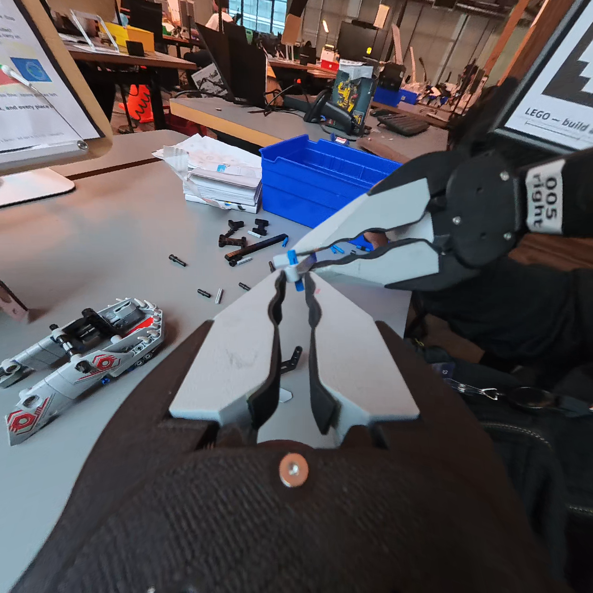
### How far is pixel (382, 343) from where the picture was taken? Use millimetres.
85 mm

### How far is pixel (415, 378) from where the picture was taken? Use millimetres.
73 mm

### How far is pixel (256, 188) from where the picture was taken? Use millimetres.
456 mm

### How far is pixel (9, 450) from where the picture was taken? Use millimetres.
165 mm

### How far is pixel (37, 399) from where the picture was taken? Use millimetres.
170 mm

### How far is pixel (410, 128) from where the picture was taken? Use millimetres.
1000 mm

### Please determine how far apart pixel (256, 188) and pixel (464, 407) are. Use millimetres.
467 mm

